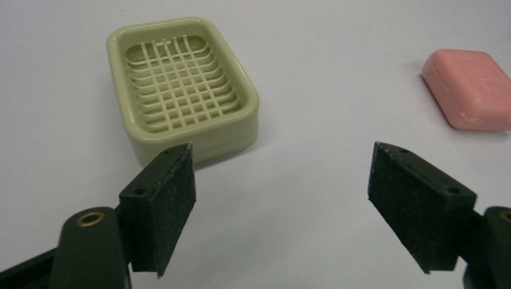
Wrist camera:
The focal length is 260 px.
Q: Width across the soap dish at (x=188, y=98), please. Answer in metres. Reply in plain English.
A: About 0.082 m.
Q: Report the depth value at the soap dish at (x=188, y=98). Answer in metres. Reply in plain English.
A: I'd say 0.185 m.
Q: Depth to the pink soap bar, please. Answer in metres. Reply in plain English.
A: Depth: 0.208 m.
